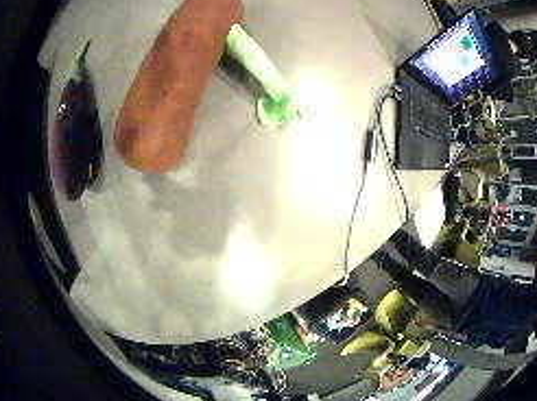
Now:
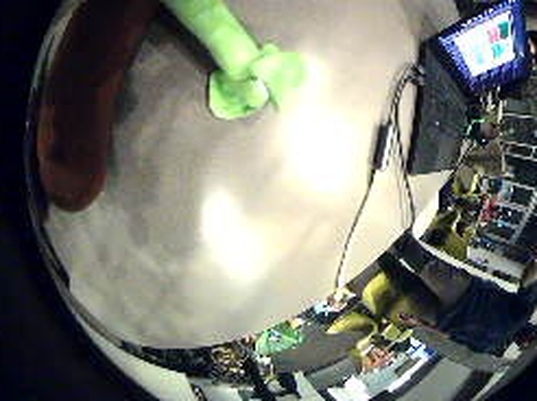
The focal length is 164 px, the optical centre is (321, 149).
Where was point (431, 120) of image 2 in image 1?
[412, 126]
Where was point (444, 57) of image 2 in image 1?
[418, 76]
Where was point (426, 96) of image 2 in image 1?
[405, 108]
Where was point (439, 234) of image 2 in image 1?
[450, 246]
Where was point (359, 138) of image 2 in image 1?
[351, 141]
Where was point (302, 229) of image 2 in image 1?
[315, 208]
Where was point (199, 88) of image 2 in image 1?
[249, 107]
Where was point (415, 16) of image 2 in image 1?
[392, 45]
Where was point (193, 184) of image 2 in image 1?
[242, 168]
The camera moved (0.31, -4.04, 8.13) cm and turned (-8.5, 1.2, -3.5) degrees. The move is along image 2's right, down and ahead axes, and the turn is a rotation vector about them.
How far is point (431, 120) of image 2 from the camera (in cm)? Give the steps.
Same point in image 1: (412, 126)
Lens distortion: too large to triangulate
Depth by eye ≈ 27.6 cm
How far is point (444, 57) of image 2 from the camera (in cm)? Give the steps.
Same point in image 1: (418, 76)
Lens distortion: too large to triangulate
Depth by eye ≈ 26.4 cm
